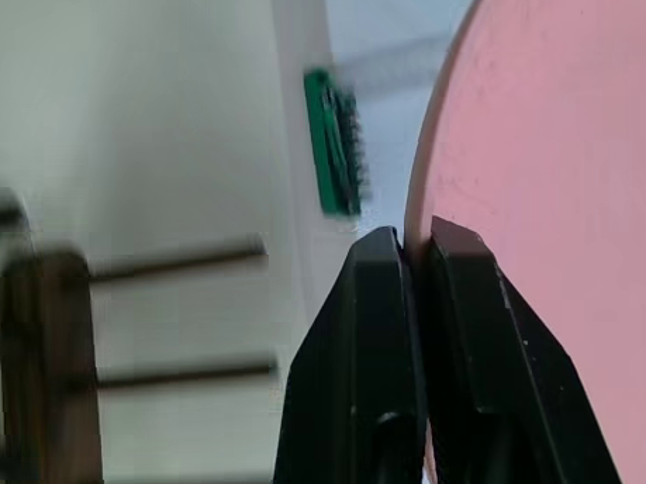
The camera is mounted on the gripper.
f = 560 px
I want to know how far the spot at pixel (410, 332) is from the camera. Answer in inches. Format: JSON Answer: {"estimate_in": 2.7}
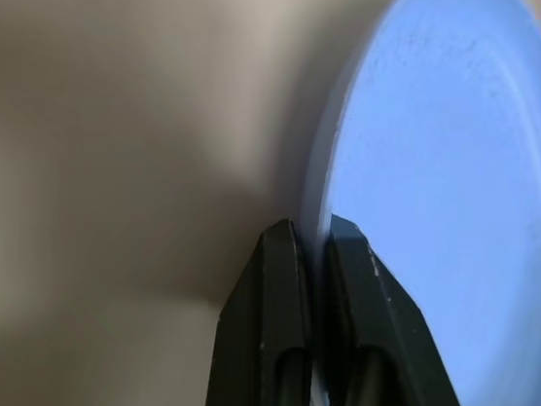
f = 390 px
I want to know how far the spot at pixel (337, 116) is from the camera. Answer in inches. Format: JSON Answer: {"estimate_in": 3.7}
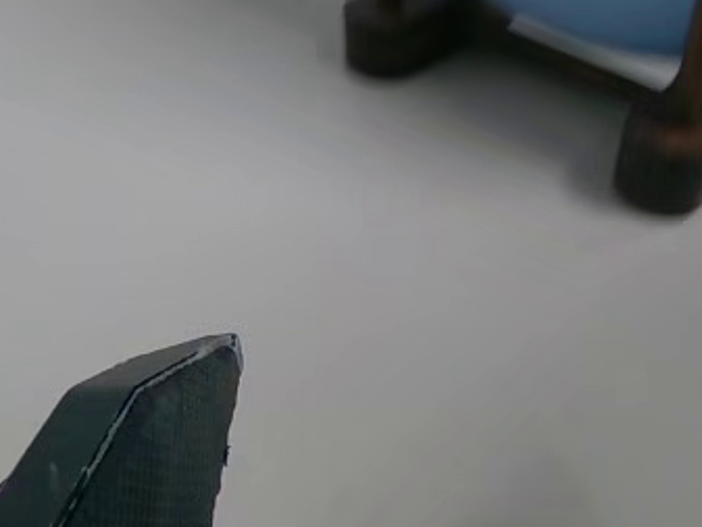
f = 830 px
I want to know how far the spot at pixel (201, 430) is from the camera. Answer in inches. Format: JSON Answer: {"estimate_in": 3.5}
